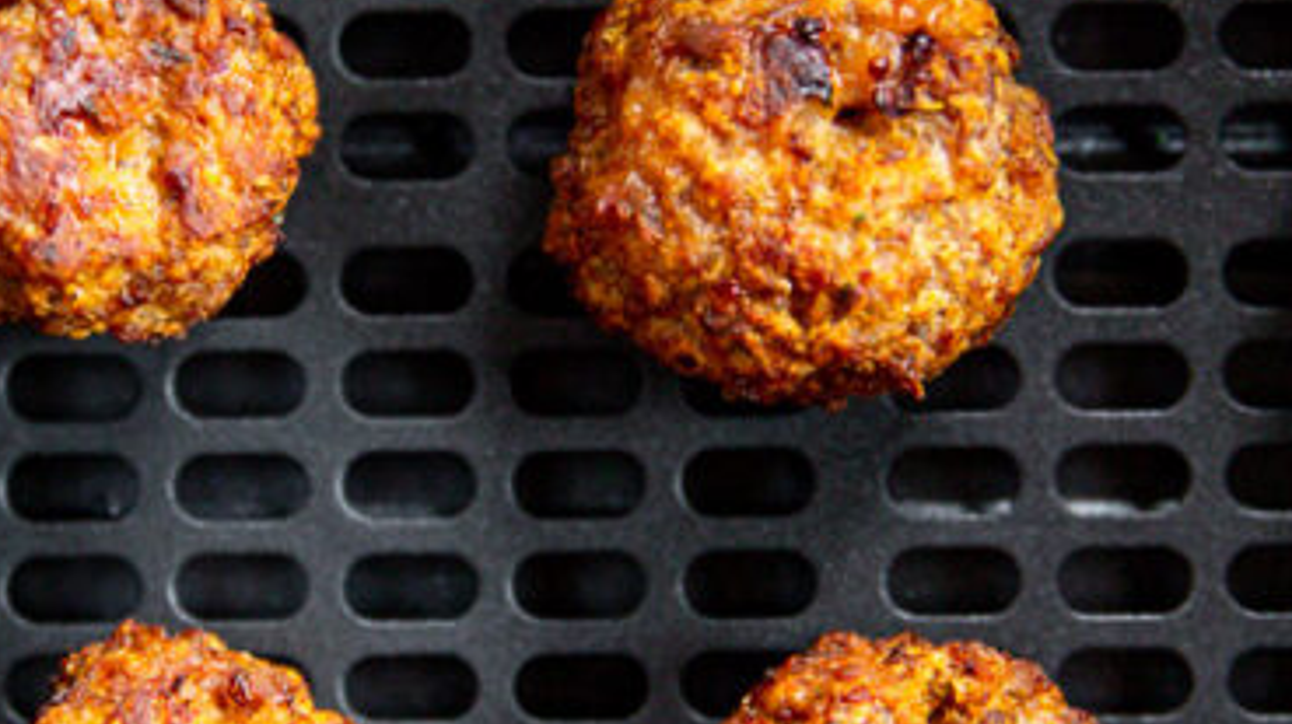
Query: Depth estimate for the meatball at (803,162), please.
Result: The depth is 34.0 centimetres.
Query: depth from camera for pixel (295,533)
Result: I'd say 36.2 centimetres.
Query: Compute the depth of pixel (110,85) in camera coordinates.
Result: I'd estimate 34.1 centimetres.
Query: Distance from camera to pixel (817,351): does it exceed 50 centimetres?
Result: No
Query: the depth at pixel (141,127)?
Result: Its depth is about 34.2 centimetres.
